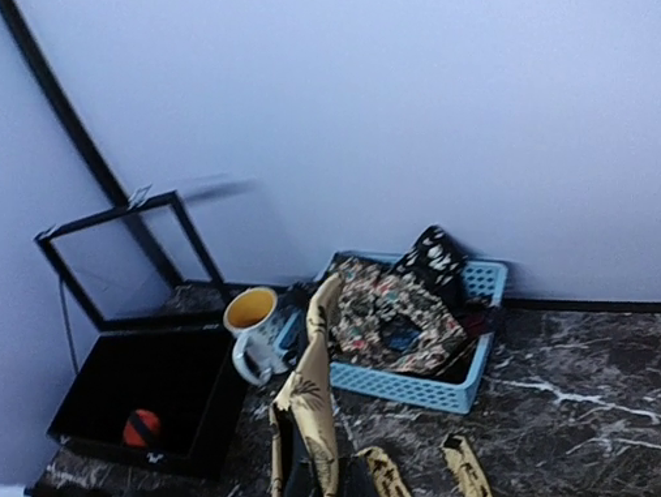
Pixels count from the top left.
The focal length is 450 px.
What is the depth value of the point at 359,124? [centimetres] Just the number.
57

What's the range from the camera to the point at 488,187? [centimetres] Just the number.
55

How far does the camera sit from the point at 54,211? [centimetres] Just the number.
78

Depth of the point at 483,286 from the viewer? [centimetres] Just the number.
63

